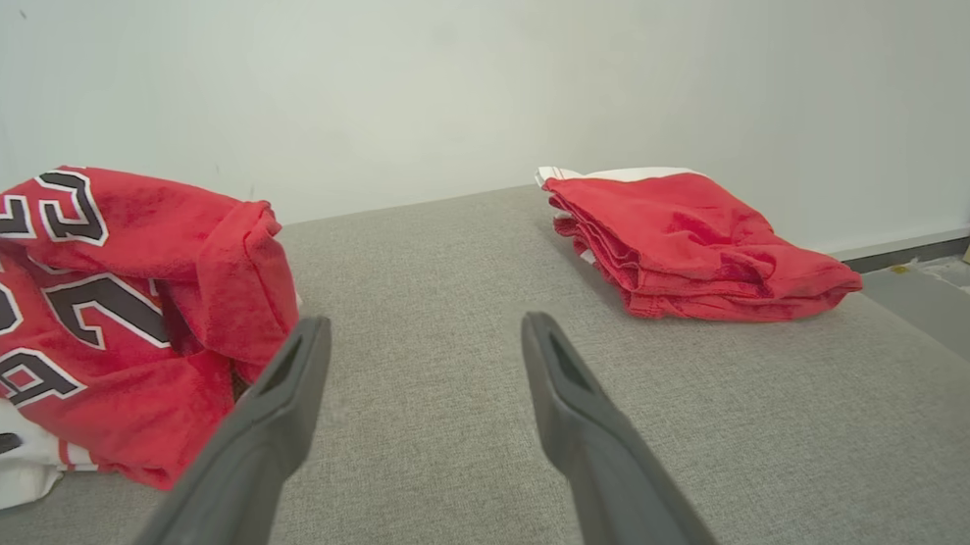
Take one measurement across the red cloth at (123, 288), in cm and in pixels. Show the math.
Physical size ≈ 13.0 cm
Opposite edges: (89, 450), (148, 177)
Size in pixels = √((148 - 89)² + (450 - 177)²) = 279 px
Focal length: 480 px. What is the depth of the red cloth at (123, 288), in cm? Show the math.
Depth = focal length × physical size / size in pixels = 480 × 13.0 / 279 = 22.4 cm
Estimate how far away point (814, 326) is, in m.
0.287
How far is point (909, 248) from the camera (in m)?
0.888
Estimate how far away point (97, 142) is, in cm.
59.0
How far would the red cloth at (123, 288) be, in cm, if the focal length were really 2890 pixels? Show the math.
Depth = focal length × physical size / size in pixels = 2890 × 13.0 / 279 = 134.7 cm
